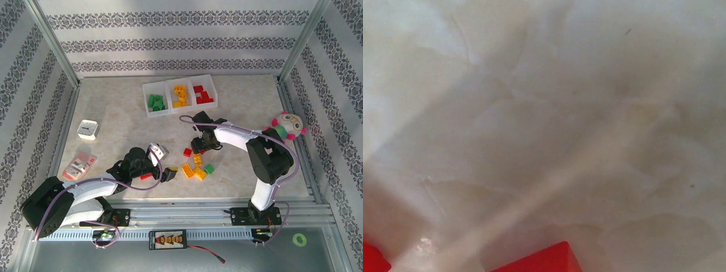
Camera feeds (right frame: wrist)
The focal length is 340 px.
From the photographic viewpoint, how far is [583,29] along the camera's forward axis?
0.097m

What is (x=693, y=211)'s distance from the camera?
10.0 centimetres

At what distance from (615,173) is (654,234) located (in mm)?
23

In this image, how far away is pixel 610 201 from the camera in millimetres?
102

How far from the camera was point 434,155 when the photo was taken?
104mm

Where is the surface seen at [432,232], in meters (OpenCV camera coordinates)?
(-0.036, 0.031, 0.107)

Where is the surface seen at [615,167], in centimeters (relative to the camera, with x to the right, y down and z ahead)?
(2.1, 0.9, 10.0)

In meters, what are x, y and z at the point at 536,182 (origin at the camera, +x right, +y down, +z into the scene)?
(-0.002, 0.014, 0.103)

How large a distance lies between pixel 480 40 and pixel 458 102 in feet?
0.061

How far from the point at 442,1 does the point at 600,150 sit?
0.202 ft

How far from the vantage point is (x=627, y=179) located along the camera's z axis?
10.0 centimetres

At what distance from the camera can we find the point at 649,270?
0.339 feet

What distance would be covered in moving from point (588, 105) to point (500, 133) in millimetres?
27

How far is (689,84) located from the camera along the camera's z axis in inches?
3.79

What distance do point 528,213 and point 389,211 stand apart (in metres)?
0.044

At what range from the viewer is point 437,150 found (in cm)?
10.4

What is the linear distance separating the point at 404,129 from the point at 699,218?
9.3 cm

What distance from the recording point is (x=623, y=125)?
3.89 inches
